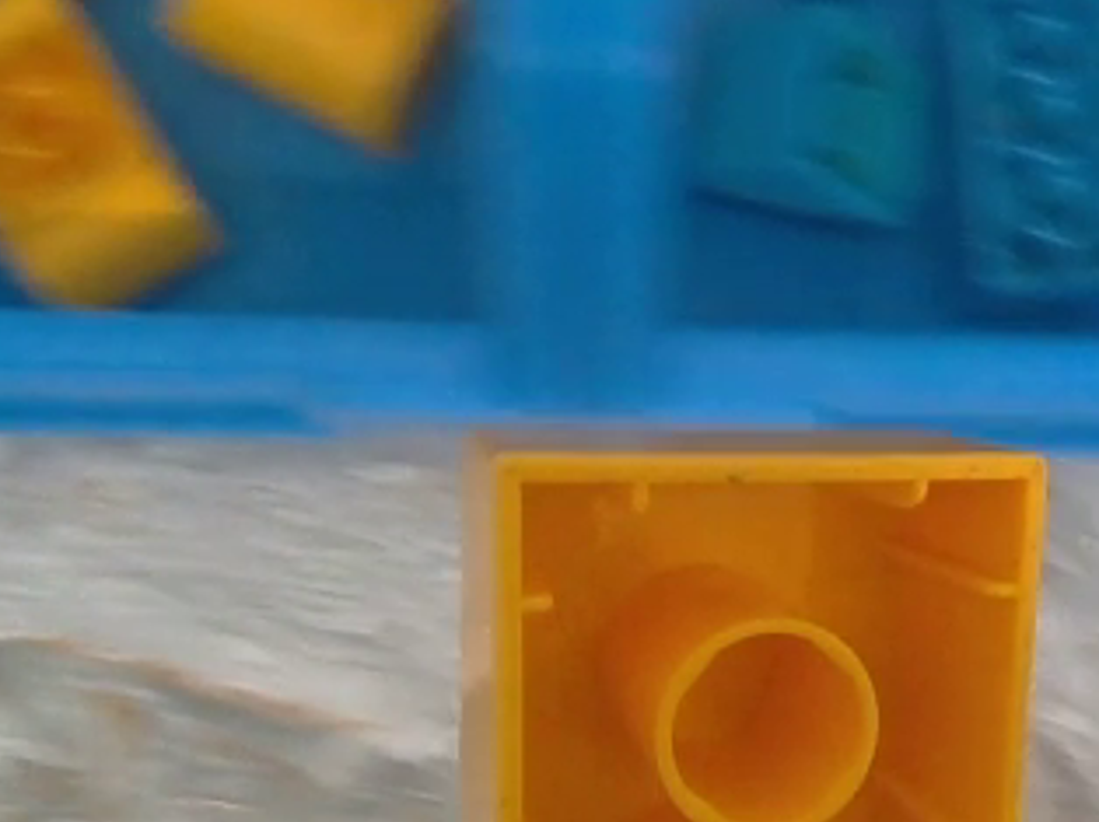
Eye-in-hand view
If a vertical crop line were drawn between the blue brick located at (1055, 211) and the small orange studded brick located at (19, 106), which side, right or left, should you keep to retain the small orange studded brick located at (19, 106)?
left
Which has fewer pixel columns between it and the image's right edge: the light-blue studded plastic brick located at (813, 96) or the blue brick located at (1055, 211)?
the blue brick
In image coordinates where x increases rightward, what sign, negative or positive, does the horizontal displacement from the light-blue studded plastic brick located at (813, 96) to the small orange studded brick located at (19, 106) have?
negative
